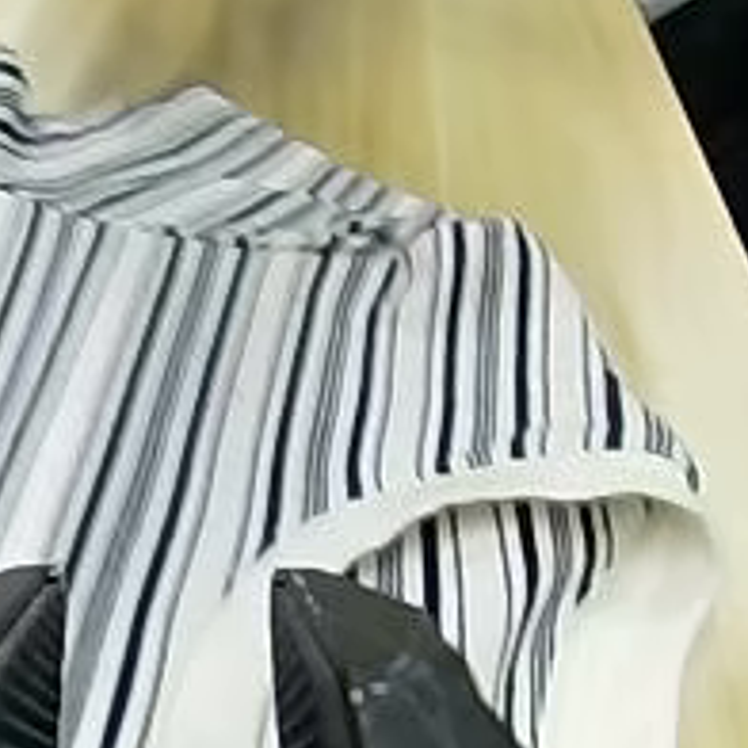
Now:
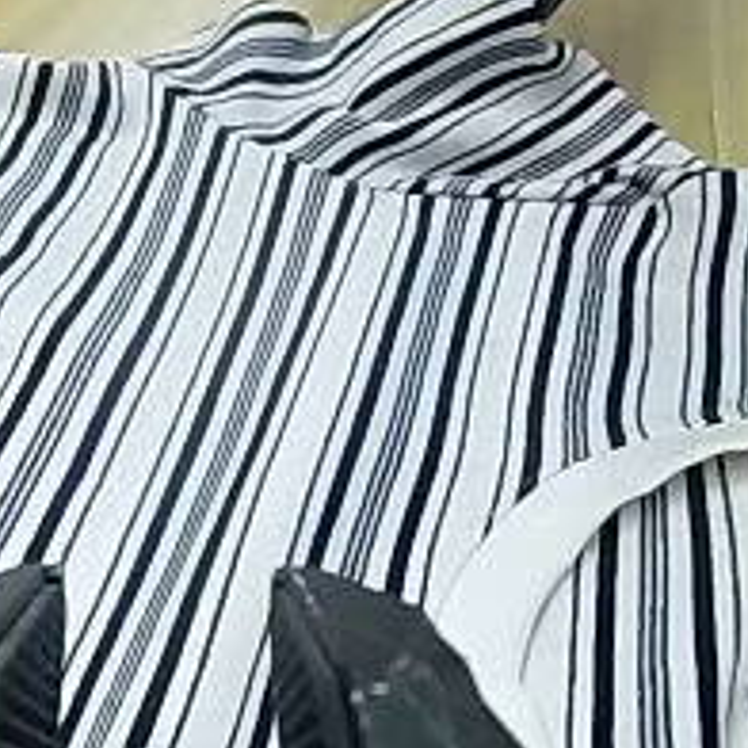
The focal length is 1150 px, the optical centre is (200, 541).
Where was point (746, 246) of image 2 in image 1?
[478, 297]
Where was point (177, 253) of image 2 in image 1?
out of view
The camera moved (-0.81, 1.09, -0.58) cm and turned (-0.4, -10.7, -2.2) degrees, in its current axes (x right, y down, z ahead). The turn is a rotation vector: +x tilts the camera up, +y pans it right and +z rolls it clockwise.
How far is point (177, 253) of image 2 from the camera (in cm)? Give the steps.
Match in image 1: out of view, so can't triangulate
Depth by eye: about 27.0 cm
